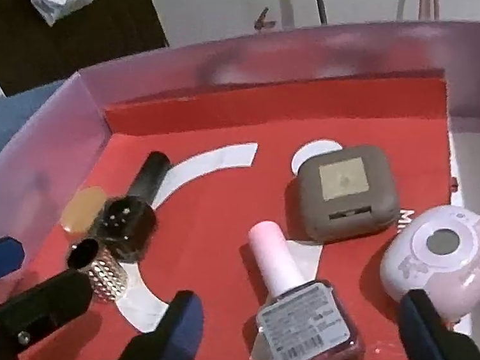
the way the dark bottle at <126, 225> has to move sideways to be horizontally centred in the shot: right.
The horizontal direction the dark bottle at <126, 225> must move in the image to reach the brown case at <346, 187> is right.
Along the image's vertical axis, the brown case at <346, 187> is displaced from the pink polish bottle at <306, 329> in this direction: up.
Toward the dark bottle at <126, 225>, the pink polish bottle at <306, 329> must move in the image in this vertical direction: up.
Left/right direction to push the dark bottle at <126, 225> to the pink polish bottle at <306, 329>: right.
